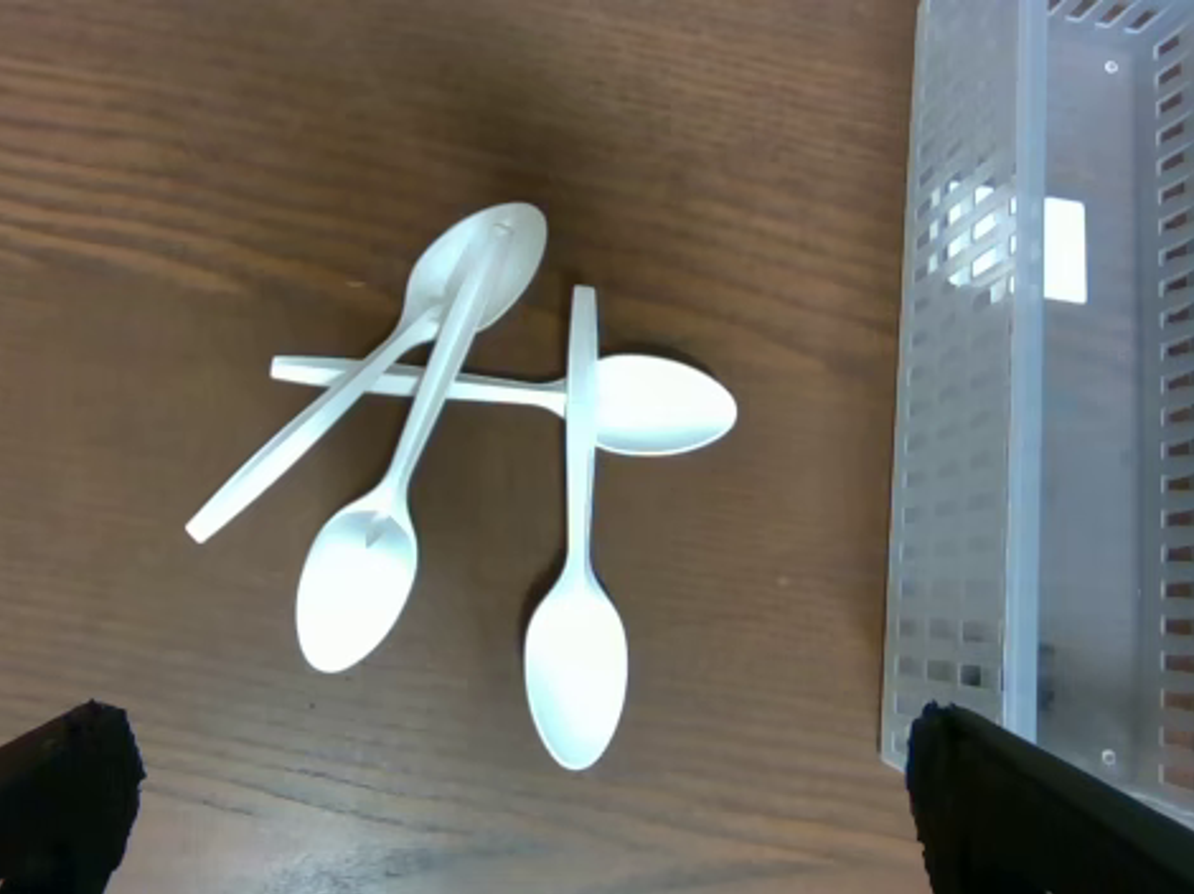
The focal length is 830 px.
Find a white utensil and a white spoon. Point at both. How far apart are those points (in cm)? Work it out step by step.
White utensil: at (448, 257), depth ≈ 30.2 cm
White spoon: at (572, 636), depth ≈ 28.4 cm
Offset in the image plane ≈ 14.2 cm
Depth offset = 30.2 − 28.4 = 1.8 cm
Distance = √(offset in the image plane² + depth offset²) = √(14.2² + 1.8²) = 14.3 cm
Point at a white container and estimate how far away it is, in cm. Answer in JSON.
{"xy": [1103, 582], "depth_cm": 31.8}
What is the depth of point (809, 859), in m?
0.292
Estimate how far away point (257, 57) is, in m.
0.319
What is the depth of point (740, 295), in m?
0.324
